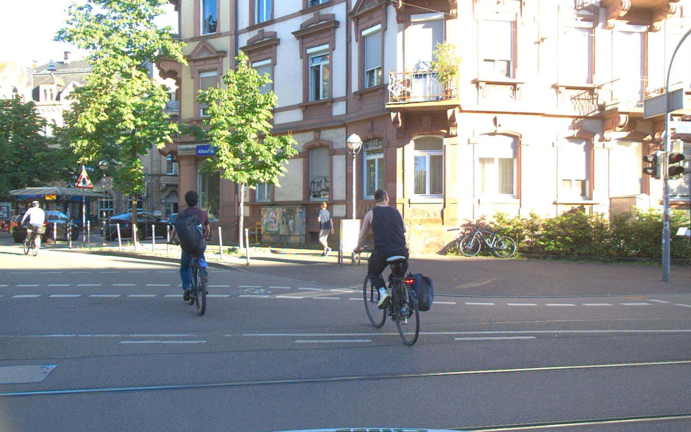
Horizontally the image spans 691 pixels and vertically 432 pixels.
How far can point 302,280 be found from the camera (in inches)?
564

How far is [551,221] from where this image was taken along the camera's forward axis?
1785 centimetres

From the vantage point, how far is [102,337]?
23.2 ft

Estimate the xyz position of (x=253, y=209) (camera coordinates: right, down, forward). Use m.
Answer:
(-4.30, -0.13, 25.52)

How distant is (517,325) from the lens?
8049 mm

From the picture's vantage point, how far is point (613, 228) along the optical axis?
17155 mm

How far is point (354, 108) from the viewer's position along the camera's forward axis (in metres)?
21.5

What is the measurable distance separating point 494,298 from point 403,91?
8.55m

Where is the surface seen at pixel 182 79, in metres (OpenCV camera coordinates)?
(-7.97, -5.97, 27.43)

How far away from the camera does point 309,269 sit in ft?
53.9

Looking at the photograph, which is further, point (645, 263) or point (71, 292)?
point (645, 263)

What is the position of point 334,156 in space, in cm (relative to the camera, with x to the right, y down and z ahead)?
(-62, -207, 2237)

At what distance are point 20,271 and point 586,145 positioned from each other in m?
18.0

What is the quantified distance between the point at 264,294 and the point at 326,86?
15439mm

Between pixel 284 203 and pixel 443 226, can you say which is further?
pixel 284 203

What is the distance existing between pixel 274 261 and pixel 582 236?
9.35 metres

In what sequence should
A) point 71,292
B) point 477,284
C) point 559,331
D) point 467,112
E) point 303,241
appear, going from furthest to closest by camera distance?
point 303,241 → point 467,112 → point 477,284 → point 71,292 → point 559,331

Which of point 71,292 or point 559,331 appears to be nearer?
point 559,331

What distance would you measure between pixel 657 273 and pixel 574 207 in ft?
15.0

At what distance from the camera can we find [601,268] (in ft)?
53.5

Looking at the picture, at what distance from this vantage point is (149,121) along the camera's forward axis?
23.6 m

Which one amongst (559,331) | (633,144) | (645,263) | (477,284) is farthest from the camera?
(633,144)

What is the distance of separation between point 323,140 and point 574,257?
10.3 m
